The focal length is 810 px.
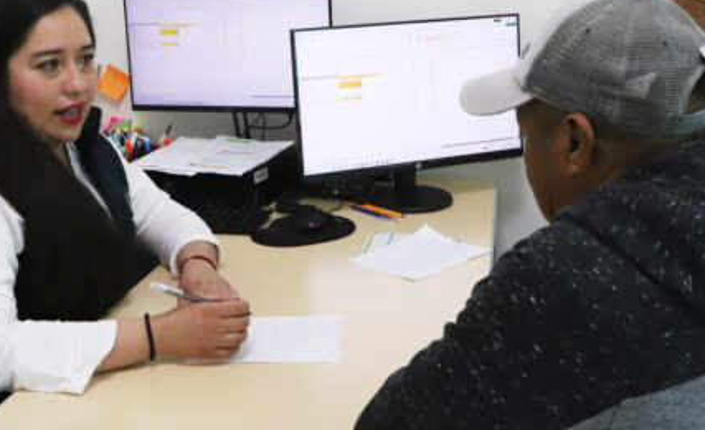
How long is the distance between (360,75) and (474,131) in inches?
13.4

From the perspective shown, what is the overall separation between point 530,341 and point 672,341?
0.12 meters

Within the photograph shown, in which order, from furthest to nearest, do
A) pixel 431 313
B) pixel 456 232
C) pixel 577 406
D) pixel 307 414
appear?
1. pixel 456 232
2. pixel 431 313
3. pixel 307 414
4. pixel 577 406

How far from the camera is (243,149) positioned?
221 cm

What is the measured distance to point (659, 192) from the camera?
29.2 inches

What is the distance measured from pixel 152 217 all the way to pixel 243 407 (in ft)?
2.33

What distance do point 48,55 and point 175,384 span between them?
2.11ft

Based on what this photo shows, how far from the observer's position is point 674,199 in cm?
73

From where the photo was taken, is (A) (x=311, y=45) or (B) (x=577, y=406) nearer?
(B) (x=577, y=406)

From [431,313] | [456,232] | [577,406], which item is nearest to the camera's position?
[577,406]

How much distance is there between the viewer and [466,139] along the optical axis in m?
2.06

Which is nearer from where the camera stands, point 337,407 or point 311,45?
point 337,407

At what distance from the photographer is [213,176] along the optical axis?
6.73 feet

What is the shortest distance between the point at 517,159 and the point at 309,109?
2.27 feet

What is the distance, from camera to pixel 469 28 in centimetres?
201

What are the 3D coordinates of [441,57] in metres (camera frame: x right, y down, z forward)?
(0.22, -0.38, 1.99)

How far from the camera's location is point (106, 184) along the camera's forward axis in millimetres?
1608

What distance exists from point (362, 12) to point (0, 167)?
48.1 inches

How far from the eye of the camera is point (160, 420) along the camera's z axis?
1108mm

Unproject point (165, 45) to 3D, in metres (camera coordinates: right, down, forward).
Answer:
(-0.53, -0.48, 2.28)

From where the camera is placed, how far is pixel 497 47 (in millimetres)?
2030

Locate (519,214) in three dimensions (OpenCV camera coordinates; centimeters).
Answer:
(48, 0, 237)

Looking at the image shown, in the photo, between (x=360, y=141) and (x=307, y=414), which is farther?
(x=360, y=141)
